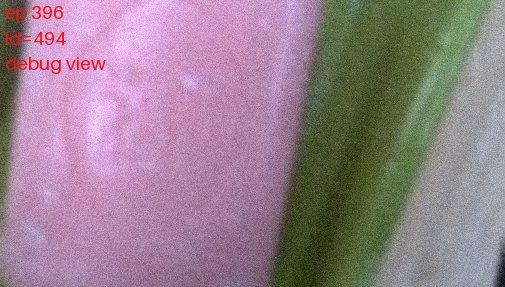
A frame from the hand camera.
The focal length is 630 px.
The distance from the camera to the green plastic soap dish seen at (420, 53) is 12.1 centimeters.
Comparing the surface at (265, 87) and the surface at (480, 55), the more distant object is the surface at (480, 55).
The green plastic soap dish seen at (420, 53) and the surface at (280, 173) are 3.6 centimeters apart.
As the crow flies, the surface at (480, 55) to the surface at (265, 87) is 7.0 centimeters.
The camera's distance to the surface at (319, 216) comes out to 13.4 centimeters.
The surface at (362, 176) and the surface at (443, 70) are 2.4 centimeters apart.
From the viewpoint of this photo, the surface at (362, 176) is 12.3 centimeters away.
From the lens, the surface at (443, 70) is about 12.0 centimeters away.
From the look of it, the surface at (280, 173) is 11.0 centimeters from the camera.
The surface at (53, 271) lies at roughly 10.9 centimeters from the camera.
